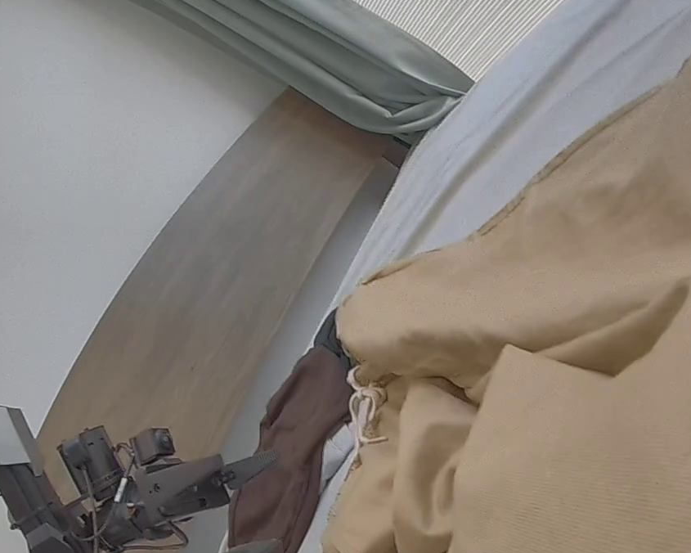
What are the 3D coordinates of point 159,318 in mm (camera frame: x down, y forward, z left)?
(92, 1051, 462)

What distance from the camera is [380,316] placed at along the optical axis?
0.357 meters

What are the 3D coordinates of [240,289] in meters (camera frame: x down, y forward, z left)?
(0.030, 1.135, 0.273)

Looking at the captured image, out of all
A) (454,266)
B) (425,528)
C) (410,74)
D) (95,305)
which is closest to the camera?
(425,528)

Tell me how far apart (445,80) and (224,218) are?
2.518 feet

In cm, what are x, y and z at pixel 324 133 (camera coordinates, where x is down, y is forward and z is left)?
(-46.0, 139.5, 8.1)

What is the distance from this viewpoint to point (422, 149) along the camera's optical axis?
1.244 meters

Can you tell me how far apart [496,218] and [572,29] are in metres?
0.456

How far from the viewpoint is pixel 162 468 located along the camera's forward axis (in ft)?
1.141

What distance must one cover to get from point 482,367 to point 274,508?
43.9 centimetres

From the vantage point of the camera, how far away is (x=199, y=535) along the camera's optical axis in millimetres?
878

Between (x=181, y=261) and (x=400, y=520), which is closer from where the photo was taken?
(x=400, y=520)

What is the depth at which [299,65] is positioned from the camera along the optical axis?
1.303 meters

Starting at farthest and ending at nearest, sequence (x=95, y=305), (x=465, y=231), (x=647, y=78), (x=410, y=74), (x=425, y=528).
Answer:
(x=410, y=74) → (x=95, y=305) → (x=465, y=231) → (x=647, y=78) → (x=425, y=528)

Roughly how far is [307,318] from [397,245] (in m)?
0.467

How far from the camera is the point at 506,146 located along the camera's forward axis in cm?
51.4

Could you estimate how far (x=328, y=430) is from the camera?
48.0 cm

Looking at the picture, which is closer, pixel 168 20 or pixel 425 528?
pixel 425 528

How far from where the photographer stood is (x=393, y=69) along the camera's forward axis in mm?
1244

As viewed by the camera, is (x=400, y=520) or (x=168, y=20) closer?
(x=400, y=520)

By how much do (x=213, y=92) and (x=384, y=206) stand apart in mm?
692

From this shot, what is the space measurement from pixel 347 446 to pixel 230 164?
3.375 feet

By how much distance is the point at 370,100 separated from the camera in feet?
4.336
